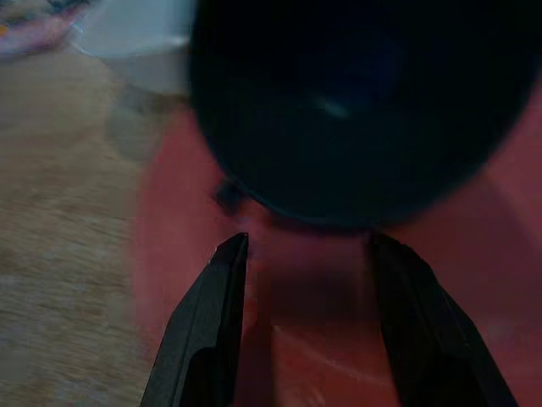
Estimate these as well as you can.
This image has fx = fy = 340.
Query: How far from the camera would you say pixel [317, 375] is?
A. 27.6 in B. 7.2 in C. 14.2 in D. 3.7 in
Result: D
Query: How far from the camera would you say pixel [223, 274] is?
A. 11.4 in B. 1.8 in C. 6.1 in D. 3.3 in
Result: D
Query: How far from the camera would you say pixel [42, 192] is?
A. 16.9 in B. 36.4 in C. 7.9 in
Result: C
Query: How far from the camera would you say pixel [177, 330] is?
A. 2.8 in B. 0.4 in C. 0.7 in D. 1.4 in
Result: A
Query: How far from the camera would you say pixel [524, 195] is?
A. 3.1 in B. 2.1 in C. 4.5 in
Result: C
